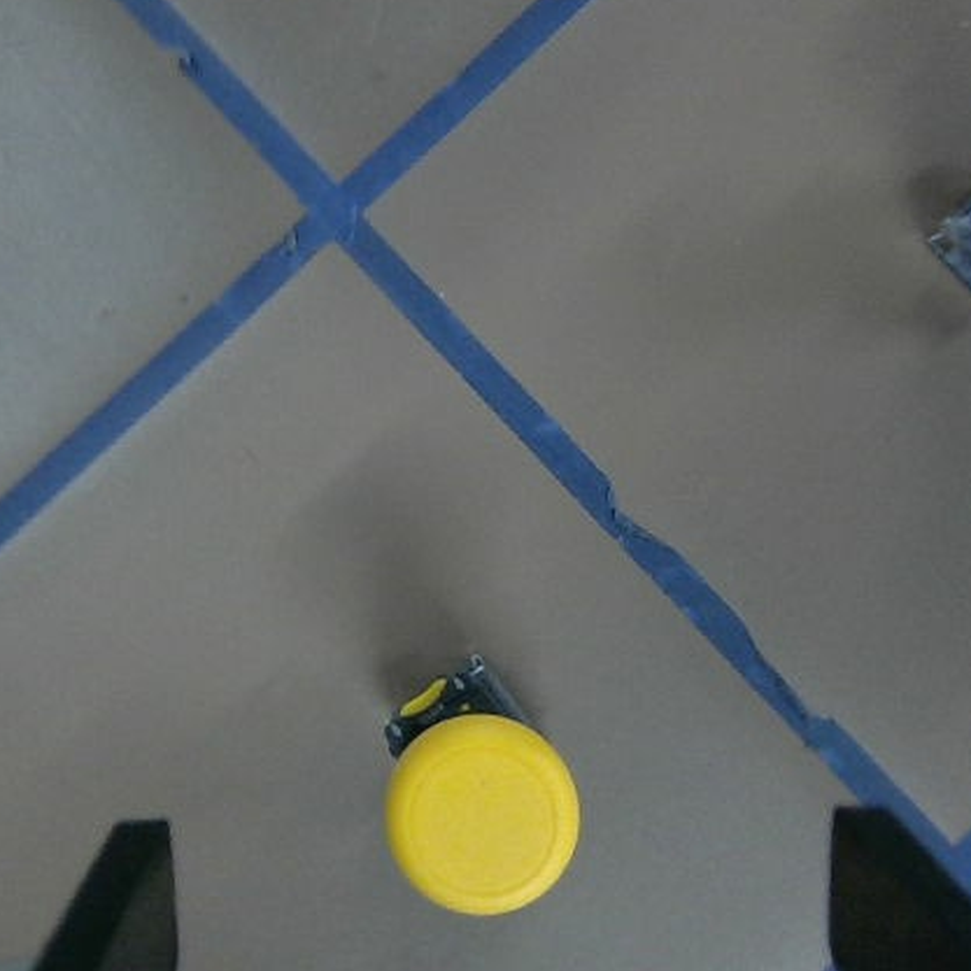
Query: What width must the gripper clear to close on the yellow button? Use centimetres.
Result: About 4.2 cm
